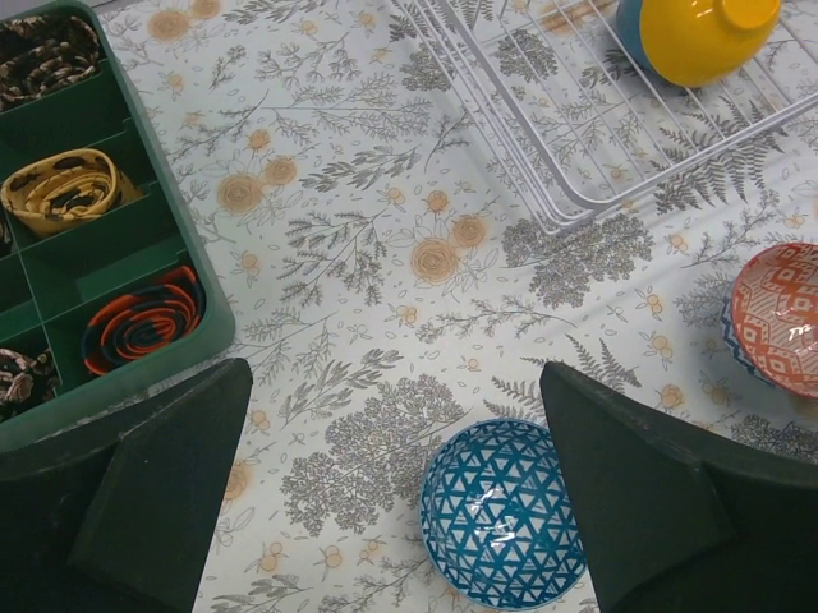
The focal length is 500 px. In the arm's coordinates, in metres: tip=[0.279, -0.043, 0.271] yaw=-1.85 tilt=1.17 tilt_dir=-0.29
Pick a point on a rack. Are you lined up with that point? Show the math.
Rack: at (583, 130)
Spot straight below the gripper: (390, 428)
Gap right in the picture ≈ 0.174 m
Gap up in the picture ≈ 0.270 m
Picture right, in the arm's axes = (cos(yaw), sin(yaw)) = (cos(-1.85), sin(-1.85)) = (-0.276, -0.961)
Picture up, in the arm's axes = (-sin(yaw), cos(yaw)) = (0.961, -0.276)
Move = gap right · picture right + gap up · picture up = 0.174 · (-0.276, -0.961) + 0.270 · (0.961, -0.276) = (0.211, -0.242) m
Goal = tip + move = (0.279, -0.043) + (0.211, -0.242) = (0.490, -0.285) m
Distance to move = √(0.211² + (-0.242)²) = 0.321 m
Lined up (within 0.02 m)? 0.321 ≥ 0.02, so no
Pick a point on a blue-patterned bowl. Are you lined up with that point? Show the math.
Blue-patterned bowl: at (499, 526)
Spot straight below the gripper: (390, 428)
Gap right in the picture ≈ 0.079 m
Gap up in the picture ≈ -0.070 m
Picture right, in the arm's axes = (cos(yaw), sin(yaw)) = (cos(-1.85), sin(-1.85)) = (-0.276, -0.961)
Picture up, in the arm's axes = (-sin(yaw), cos(yaw)) = (0.961, -0.276)
Move = gap right · picture right + gap up · picture up = 0.079 · (-0.276, -0.961) + (-0.070) · (0.961, -0.276) = (-0.089, -0.057) m
Goal = tip + move = (0.279, -0.043) + (-0.089, -0.057) = (0.190, -0.100) m
Distance to move = √((-0.089)² + (-0.057)²) = 0.106 m
Lined up (within 0.02 m)? 0.106 ≥ 0.02, so no
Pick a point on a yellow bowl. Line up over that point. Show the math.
Yellow bowl: at (697, 41)
Spot straight below the gripper: (390, 428)
Gap right in the picture ≈ 0.246 m
Gap up in the picture ≈ 0.304 m
Picture right, in the arm's axes = (cos(yaw), sin(yaw)) = (cos(-1.85), sin(-1.85)) = (-0.276, -0.961)
Picture up, in the arm's axes = (-sin(yaw), cos(yaw)) = (0.961, -0.276)
Move = gap right · picture right + gap up · picture up = 0.246 · (-0.276, -0.961) + 0.304 · (0.961, -0.276) = (0.224, -0.320) m
Goal = tip + move = (0.279, -0.043) + (0.224, -0.320) = (0.503, -0.363) m
Distance to move = √(0.224² + (-0.320)²) = 0.391 m
Lined up to begin with (within 0.02 m)? 0.391 ≥ 0.02, so no
